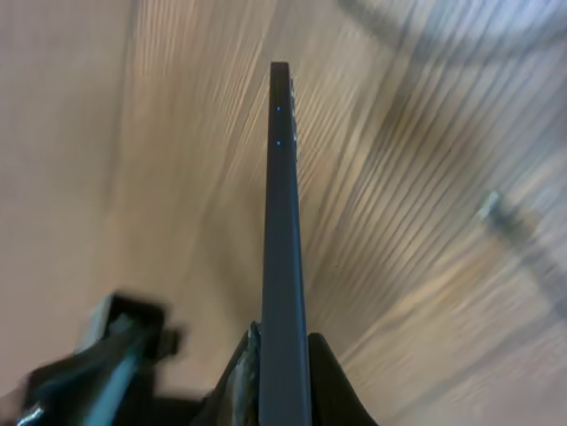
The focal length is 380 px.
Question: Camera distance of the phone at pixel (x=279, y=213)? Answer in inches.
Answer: 3.6 inches

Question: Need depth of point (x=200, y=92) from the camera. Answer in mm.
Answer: 371 millimeters

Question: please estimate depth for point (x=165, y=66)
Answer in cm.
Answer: 38.6 centimeters

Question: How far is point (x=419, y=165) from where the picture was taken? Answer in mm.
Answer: 269 millimeters

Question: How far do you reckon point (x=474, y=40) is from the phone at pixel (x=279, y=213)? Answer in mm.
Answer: 203 millimeters

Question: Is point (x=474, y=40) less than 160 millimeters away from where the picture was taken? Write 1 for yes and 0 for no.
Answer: 0

